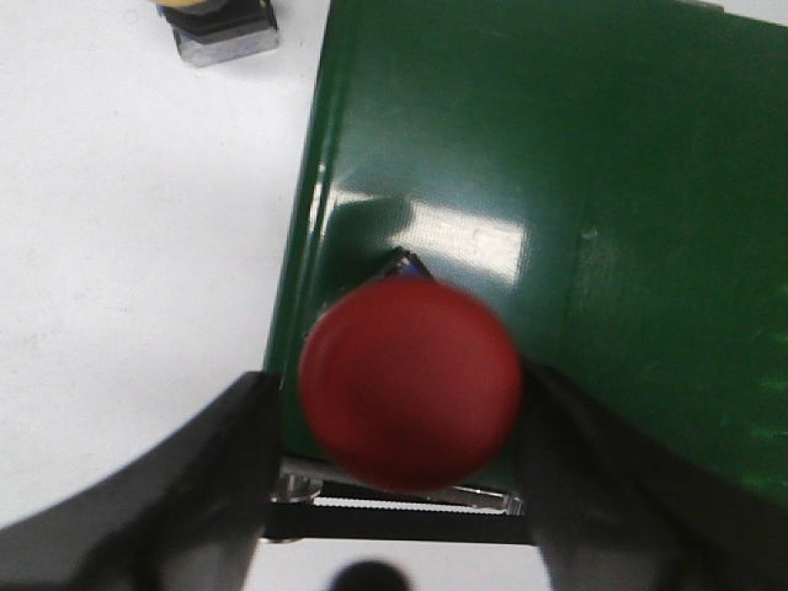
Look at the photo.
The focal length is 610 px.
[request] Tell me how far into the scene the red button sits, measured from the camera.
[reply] about 0.106 m
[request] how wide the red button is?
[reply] about 0.039 m
